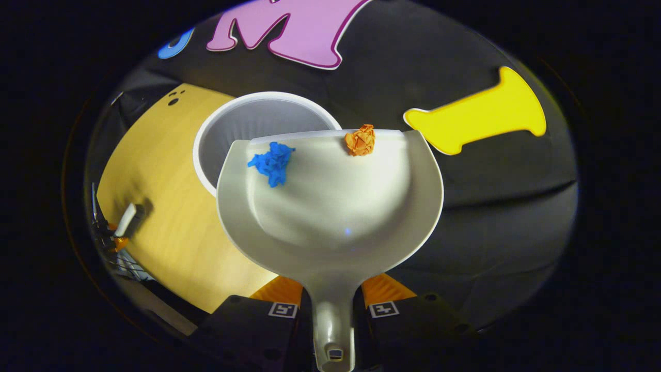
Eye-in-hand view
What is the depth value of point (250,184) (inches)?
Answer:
6.3
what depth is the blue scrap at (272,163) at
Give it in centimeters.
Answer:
15.9
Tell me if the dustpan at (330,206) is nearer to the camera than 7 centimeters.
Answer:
No
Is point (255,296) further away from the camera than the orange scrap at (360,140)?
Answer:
No
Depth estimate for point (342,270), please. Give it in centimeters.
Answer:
11.0
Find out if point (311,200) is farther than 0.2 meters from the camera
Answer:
No
